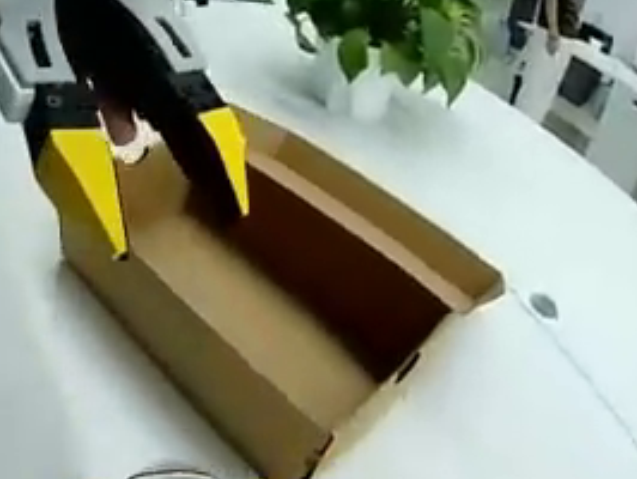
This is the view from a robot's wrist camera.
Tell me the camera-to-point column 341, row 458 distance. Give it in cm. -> 33.7 cm.
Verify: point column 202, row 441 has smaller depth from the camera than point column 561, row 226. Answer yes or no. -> Yes.
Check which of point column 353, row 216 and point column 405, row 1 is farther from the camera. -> Point column 405, row 1.
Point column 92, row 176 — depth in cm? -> 15.6 cm.
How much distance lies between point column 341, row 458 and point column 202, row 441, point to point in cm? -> 10.0 cm.
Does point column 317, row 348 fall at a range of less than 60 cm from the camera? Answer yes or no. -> Yes.
